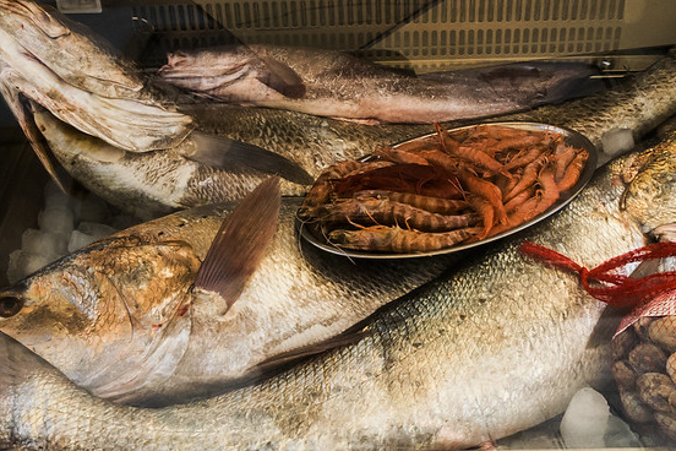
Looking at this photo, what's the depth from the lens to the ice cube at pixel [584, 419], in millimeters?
1006 mm
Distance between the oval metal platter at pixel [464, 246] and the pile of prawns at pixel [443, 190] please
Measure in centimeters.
8 cm
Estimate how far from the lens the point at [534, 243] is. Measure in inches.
43 in
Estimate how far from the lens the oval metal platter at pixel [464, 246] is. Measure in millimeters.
1044 mm
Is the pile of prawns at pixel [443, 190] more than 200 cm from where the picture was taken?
nope
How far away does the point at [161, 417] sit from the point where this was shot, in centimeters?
101 cm
